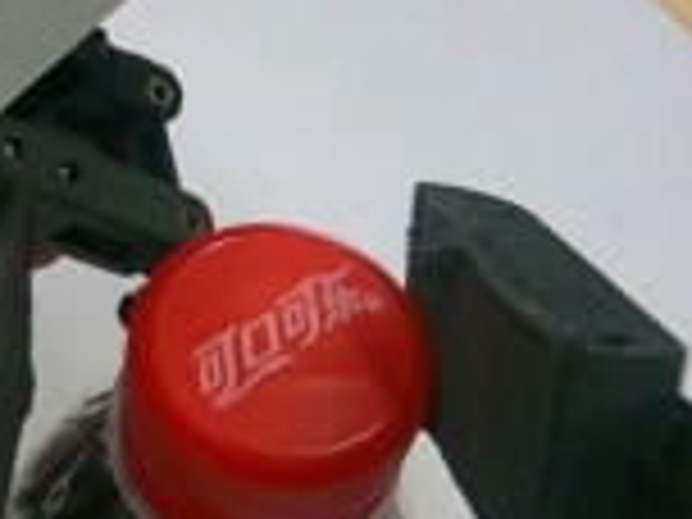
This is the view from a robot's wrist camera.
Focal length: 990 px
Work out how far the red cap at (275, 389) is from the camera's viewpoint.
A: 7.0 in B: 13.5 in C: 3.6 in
C
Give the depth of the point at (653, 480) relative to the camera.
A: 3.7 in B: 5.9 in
A
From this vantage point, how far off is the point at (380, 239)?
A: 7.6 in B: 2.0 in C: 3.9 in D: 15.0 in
D
